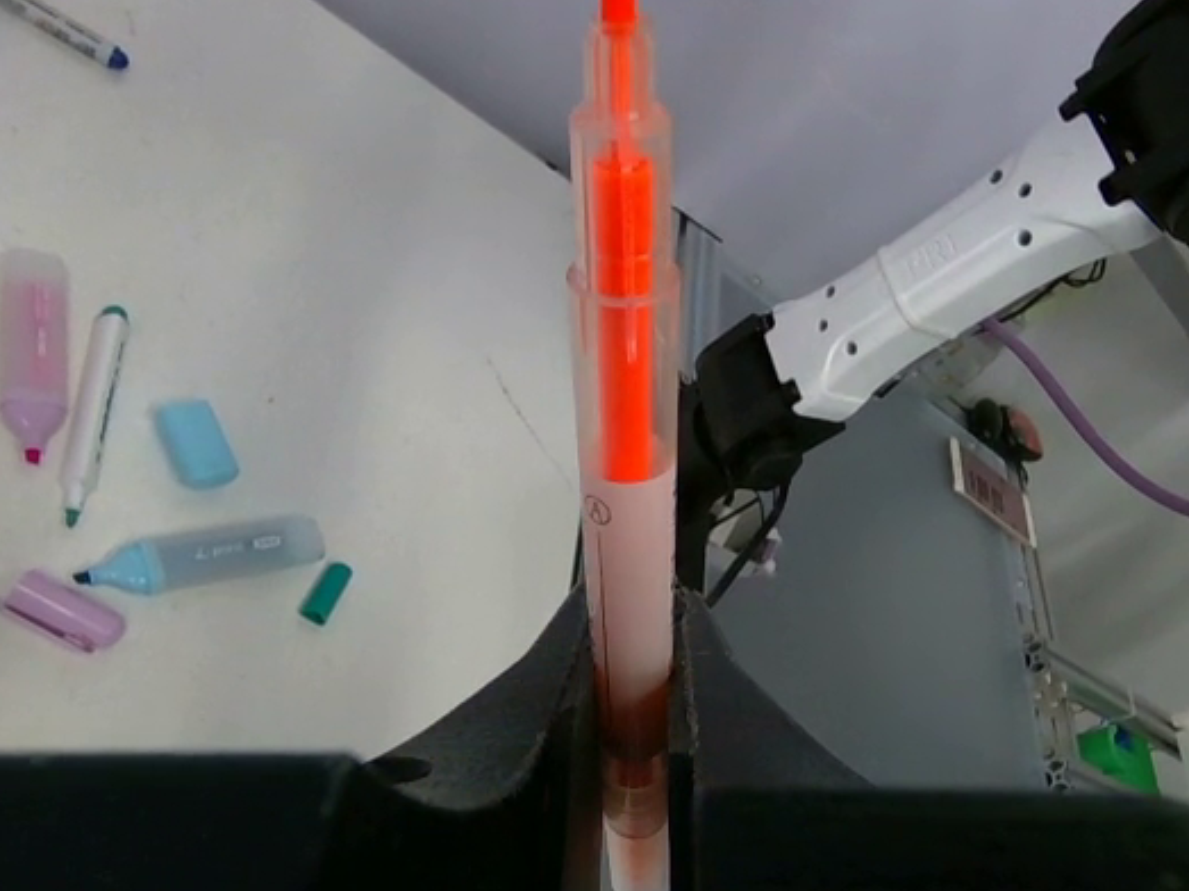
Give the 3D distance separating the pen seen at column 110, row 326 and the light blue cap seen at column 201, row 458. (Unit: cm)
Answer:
Best guess: 7.5 cm.
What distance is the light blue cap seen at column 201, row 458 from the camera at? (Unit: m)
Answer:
Depth: 0.407 m.
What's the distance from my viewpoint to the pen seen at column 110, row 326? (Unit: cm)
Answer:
About 40.8 cm from the camera.
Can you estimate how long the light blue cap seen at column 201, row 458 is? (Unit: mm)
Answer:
45 mm or so.
